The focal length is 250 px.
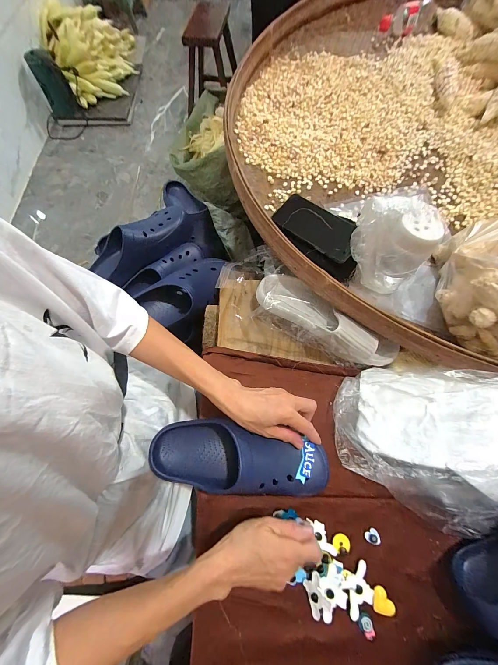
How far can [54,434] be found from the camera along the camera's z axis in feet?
0.735

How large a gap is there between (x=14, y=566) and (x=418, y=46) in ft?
4.503

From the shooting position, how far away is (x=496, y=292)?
0.343 meters

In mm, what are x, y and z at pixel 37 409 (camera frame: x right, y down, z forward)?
(-172, 63, 207)

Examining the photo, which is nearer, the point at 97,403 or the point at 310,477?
the point at 97,403

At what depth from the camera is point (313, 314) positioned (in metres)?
0.424

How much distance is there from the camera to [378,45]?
2.550ft

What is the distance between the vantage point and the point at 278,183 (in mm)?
578

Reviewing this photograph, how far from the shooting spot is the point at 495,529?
360 mm

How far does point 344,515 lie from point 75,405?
0.404 meters

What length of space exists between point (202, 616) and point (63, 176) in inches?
88.91

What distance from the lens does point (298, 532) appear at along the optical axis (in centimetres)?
31.9

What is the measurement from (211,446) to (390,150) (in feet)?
2.438

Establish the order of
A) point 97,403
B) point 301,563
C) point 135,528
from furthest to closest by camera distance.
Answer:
point 135,528, point 301,563, point 97,403

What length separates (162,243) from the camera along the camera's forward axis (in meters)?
0.635

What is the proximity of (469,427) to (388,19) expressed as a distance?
1182 millimetres

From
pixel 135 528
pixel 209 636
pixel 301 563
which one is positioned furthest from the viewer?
pixel 135 528

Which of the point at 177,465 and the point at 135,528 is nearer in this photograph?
the point at 177,465

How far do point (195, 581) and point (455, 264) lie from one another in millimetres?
563

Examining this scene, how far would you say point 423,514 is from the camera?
0.362m

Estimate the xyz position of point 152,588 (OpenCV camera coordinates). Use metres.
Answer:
(-0.112, 0.296, 0.295)

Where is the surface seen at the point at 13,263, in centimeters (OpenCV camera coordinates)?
(-19.7, -5.8, 21.2)

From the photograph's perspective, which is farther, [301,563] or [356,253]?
[356,253]
